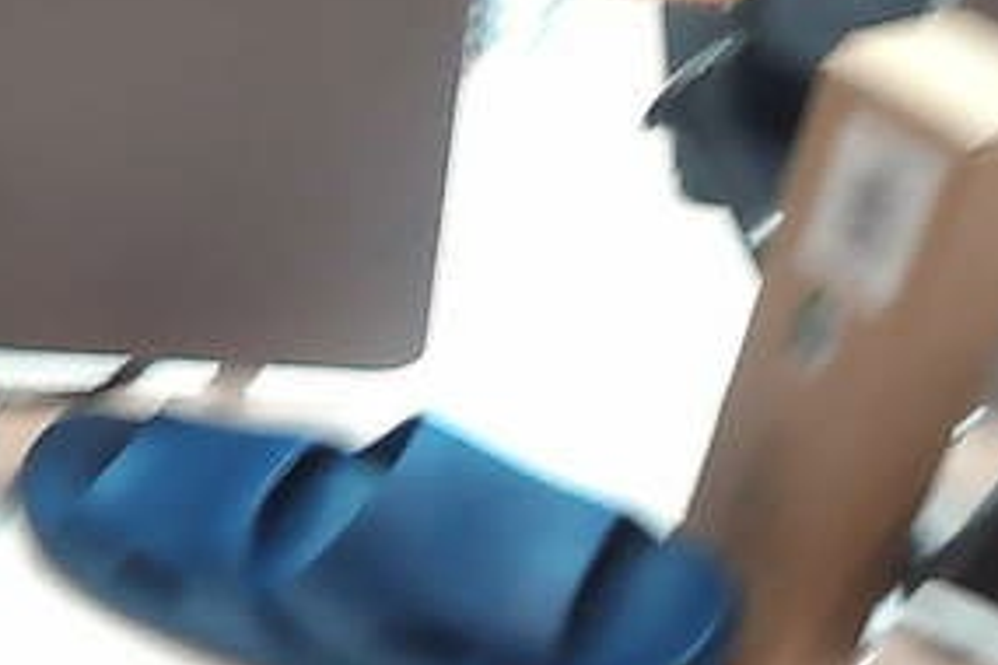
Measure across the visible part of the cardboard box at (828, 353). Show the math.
Real span ≈ 8.7 cm
Edge pixels: (755, 319), (961, 416)
Span in pixels = √((961 - 755)² + (416 - 319)²) = 228 px
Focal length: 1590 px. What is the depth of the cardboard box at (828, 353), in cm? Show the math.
Distance = focal length · real span / span in pixels = 1590 · 8.7 / 228 = 60.7 cm
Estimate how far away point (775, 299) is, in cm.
59.3
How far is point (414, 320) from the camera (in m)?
0.797
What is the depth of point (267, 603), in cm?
66.0
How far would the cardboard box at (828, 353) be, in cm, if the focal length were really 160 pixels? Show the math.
Distance = focal length · real span / span in pixels = 160 · 8.7 / 228 = 6.1 cm
